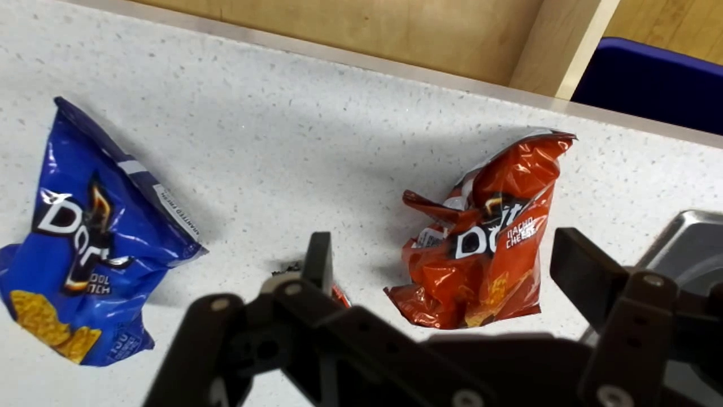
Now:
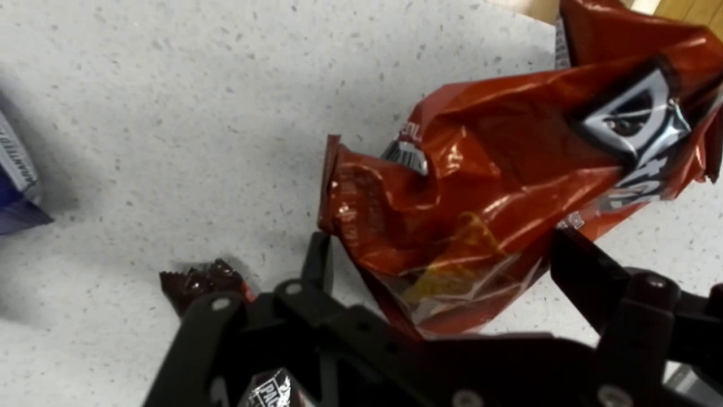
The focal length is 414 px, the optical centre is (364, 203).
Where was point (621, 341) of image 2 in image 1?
on the gripper
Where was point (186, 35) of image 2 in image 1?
[276, 131]
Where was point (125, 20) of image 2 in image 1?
[236, 125]
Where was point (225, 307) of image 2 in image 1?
on the gripper
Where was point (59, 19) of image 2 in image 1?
[194, 129]
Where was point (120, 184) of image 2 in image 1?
[238, 220]
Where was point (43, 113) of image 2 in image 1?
[186, 183]
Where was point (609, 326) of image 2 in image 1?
on the gripper
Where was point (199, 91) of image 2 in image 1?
[286, 162]
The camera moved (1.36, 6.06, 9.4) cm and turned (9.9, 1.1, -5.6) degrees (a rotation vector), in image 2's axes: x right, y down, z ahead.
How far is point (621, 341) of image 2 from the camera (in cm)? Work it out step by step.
Same point in image 1: it moves with the camera, so can't triangulate
Depth ~ 8.7 cm
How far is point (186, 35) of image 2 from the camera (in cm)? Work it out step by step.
Same point in image 1: (276, 131)
Lens distortion: small
With the camera's turn undone = (276, 131) rotated by (-9.9, -1.1, 5.6) degrees = (273, 195)
Disparity in y = 195 - 35 = 160 px
Pixels from centre = 195 - 203 = -8 px
Depth = (focal length * move down - pixels from centre * move ahead) / disparity = (414 * 6.06 - (-8) * 9.4) / 160 = (2508.84 - (-75.2)) / 160 = 2584.04 / 160 = 16.2 cm
